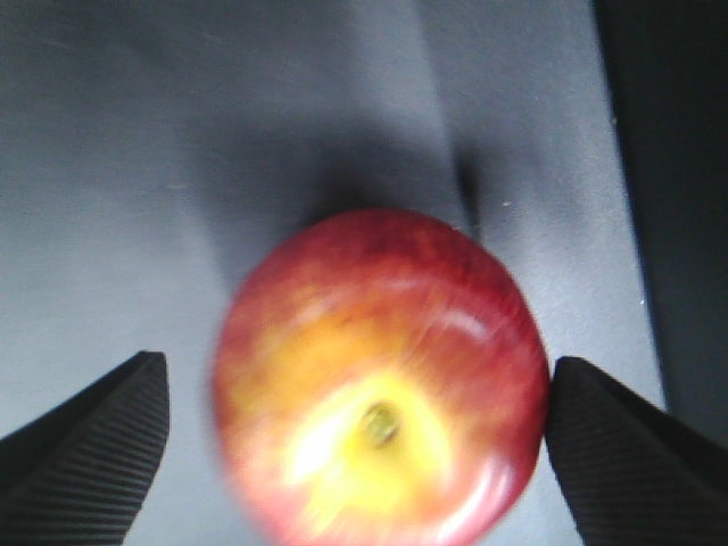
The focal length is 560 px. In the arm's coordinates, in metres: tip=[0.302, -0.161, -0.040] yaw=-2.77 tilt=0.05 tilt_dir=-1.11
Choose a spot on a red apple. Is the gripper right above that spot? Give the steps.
Red apple: pixel (387, 342)
Spot straight below the gripper: (369, 396)
Offset right in the image ≈ 0.002 m
Offset up in the image ≈ 0.017 m
Image right, in the arm's axes = (cos(yaw), sin(yaw)) = (cos(-2.77), sin(-2.77)) = (-0.932, -0.363)
Image up, in the arm's axes = (-sin(yaw), cos(yaw)) = (0.363, -0.932)
Move = offset right × image right + offset up × image up = 0.002 × (-0.932, -0.363) + 0.017 × (0.363, -0.932) = (0.004, -0.017) m
Target = tip + move = (0.302, -0.161) + (0.004, -0.017) = (0.306, -0.178) m
Distance to move = √(0.004² + (-0.017)²) = 0.017 m
Lined up (within 0.02 m)? 0.017 < 0.02, so yes
